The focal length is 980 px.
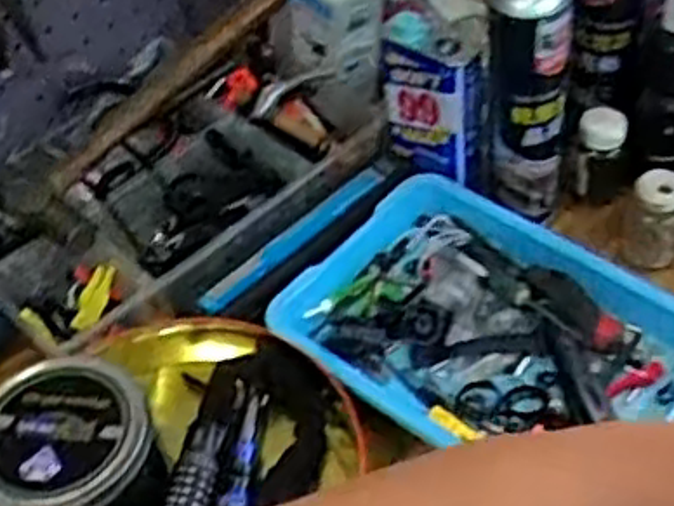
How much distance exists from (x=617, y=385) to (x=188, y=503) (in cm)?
34.9

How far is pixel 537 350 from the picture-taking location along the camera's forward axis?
0.805 metres

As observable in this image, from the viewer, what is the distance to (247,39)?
3.282 feet

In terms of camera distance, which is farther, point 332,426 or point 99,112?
point 99,112

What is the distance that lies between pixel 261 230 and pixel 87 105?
21.5 centimetres

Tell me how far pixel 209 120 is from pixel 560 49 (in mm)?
339

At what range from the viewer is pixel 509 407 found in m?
0.768

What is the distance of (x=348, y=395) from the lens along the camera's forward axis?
0.760m

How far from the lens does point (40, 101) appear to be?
0.913m

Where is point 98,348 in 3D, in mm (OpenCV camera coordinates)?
(-191, 77, 804)

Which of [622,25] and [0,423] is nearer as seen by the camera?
[0,423]

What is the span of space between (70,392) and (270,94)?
37.8 centimetres

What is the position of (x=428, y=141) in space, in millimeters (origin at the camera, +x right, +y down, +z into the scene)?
(85, -103, 910)

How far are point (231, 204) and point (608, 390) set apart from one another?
1.224ft

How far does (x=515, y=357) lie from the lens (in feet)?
2.621

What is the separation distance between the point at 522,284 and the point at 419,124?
181mm

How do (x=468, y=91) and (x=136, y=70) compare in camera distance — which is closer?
(x=468, y=91)

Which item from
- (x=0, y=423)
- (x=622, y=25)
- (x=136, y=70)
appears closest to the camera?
(x=0, y=423)

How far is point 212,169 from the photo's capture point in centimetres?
92.7

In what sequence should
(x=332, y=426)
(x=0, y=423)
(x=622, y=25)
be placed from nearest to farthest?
(x=0, y=423) < (x=332, y=426) < (x=622, y=25)

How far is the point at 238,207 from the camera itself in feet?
2.970

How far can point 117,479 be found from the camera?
673mm

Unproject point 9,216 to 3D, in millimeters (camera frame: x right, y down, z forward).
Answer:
(-276, -31, 847)
